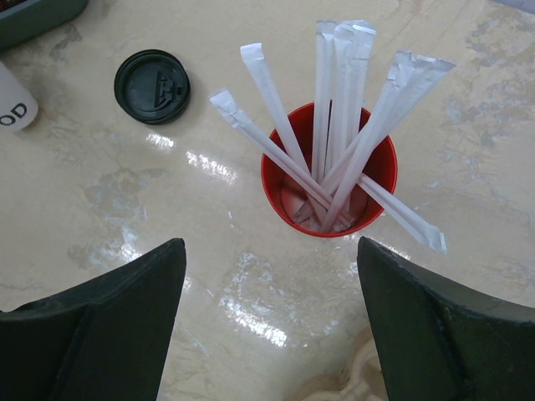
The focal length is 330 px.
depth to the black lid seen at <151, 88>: 0.419 metres
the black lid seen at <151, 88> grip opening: 0.093 metres
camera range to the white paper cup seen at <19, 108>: 0.426 metres
